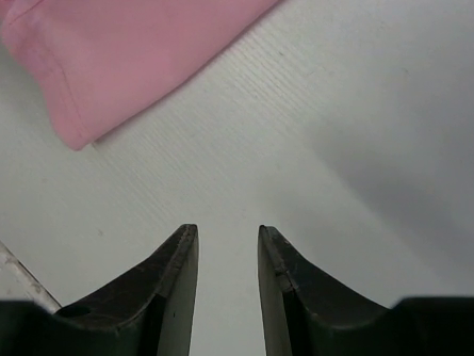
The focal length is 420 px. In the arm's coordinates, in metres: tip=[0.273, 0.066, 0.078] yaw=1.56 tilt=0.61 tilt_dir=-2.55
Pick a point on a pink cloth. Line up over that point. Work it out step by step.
Pink cloth: pixel (113, 9)
Where the gripper would land: (282, 167)
Offset right in the image ≈ -0.093 m
Offset up in the image ≈ 0.077 m
Image right, in the arm's axes = (cos(yaw), sin(yaw)) = (cos(1.56), sin(1.56)) = (0.011, 1.000)
Image up, in the arm's axes = (-sin(yaw), cos(yaw)) = (-1.000, 0.011)
Move = offset right * image right + offset up * image up = -0.093 * (0.011, 1.000) + 0.077 * (-1.000, 0.011) = (-0.078, -0.092) m
New position = tip + move = (0.273, 0.066) + (-0.078, -0.092) = (0.195, -0.026) m
Length of the move = sqrt((-0.078)^2 + (-0.092)^2) = 0.121 m
Lined up to begin with (within 0.02 m)? 0.121 >= 0.02, so no
